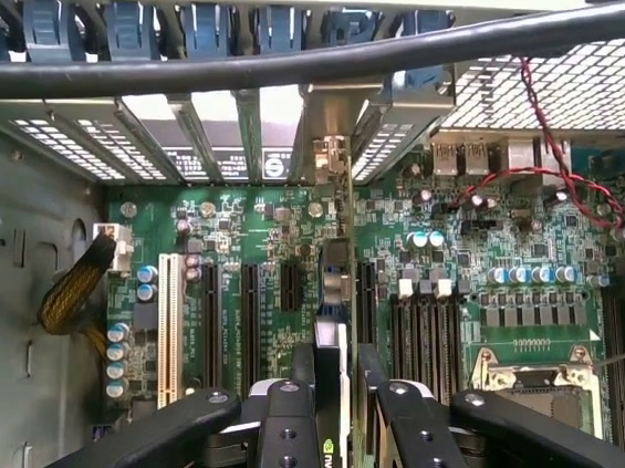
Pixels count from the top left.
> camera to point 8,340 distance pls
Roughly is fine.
151 millimeters
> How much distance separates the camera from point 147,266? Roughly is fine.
227 millimeters
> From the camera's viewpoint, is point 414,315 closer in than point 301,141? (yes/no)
no
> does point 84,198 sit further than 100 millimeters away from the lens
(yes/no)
yes
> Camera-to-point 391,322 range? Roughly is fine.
236 millimeters
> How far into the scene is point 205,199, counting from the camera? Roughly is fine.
235 millimeters
